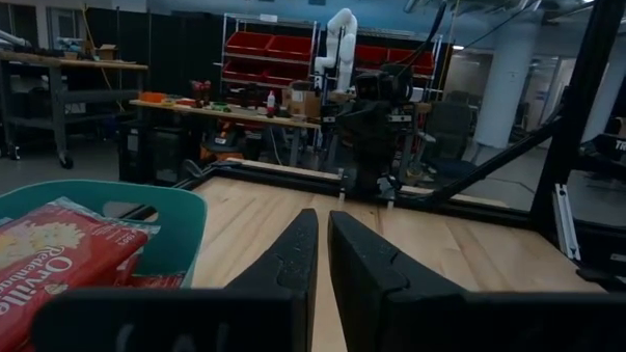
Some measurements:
**Find the distance between the teal basket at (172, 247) and the camera.**
Roughly 37.8 cm

**Move the end effector until it points at the teal basket — how far in each direction, sideways and vertical?**
15.0 cm left, 15.8 cm down

